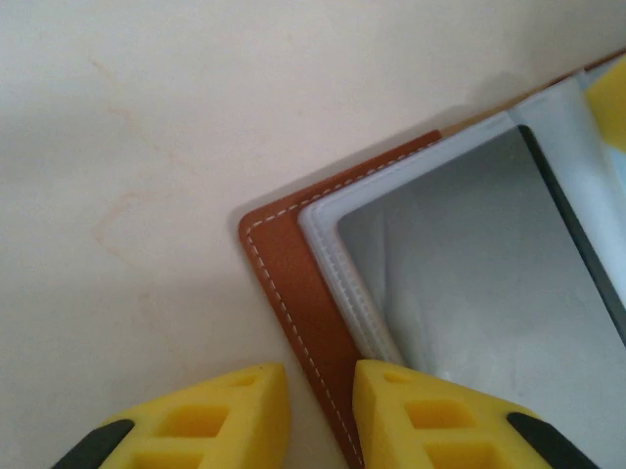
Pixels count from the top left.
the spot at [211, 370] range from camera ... 8.4 cm
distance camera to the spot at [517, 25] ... 10.8 cm
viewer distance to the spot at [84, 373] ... 7.9 cm
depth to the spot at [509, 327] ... 9.5 cm
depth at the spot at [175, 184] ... 8.6 cm
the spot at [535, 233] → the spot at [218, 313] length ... 8.0 cm
